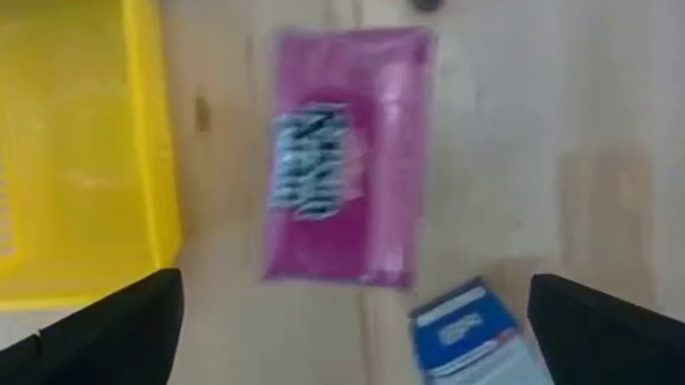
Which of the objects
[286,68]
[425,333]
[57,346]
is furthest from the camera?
[425,333]

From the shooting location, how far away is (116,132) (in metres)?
0.259

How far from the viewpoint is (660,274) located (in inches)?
10.09

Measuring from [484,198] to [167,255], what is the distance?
152mm

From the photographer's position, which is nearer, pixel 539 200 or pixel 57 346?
pixel 57 346

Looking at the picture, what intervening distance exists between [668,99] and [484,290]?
12.5cm

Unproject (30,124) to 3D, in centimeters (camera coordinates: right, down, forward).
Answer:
(-16.3, -3.6, 25.9)

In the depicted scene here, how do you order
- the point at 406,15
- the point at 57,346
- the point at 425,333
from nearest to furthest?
1. the point at 57,346
2. the point at 425,333
3. the point at 406,15

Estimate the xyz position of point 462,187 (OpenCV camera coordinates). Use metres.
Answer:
(0.058, -0.002, 0.256)

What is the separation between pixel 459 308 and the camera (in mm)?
231

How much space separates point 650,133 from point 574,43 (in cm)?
5.6

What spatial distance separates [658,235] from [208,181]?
0.731 ft

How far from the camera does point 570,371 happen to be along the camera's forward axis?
0.095m

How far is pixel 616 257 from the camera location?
0.841 ft

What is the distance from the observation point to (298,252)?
0.138 metres

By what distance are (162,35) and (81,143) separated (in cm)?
7.0

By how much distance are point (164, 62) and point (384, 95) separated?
16.5cm

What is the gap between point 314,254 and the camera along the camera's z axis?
13.8 centimetres

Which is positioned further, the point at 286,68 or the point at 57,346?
the point at 286,68

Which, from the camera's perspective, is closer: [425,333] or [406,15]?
[425,333]

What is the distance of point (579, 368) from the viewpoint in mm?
92

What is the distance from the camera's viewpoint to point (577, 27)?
24.8 centimetres

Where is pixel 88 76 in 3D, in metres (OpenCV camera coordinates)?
(-0.131, -0.059, 0.256)
